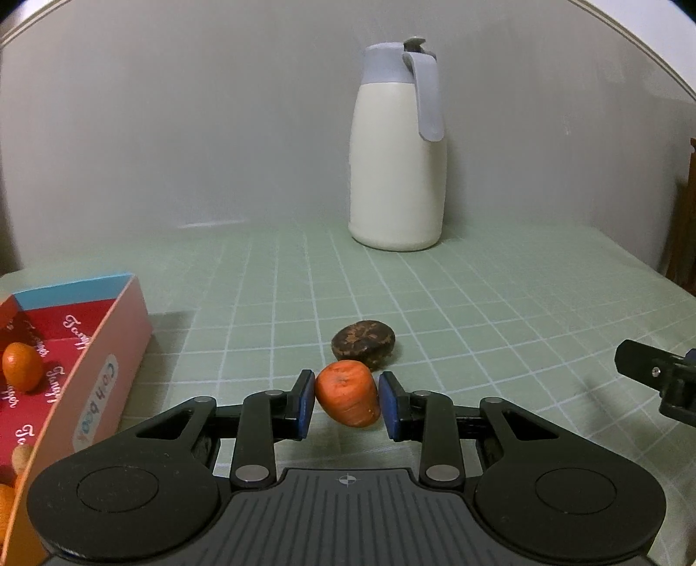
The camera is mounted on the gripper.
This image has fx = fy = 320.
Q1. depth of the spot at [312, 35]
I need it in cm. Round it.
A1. 36 centimetres.

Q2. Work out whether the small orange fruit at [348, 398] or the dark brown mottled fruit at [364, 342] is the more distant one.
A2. The dark brown mottled fruit.

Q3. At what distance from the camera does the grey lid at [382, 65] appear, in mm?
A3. 307 millimetres.

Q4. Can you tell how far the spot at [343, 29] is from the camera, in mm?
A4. 364 millimetres.

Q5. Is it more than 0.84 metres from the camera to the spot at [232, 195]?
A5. Nope.

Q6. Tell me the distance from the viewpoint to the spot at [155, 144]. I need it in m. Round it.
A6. 0.41 metres.

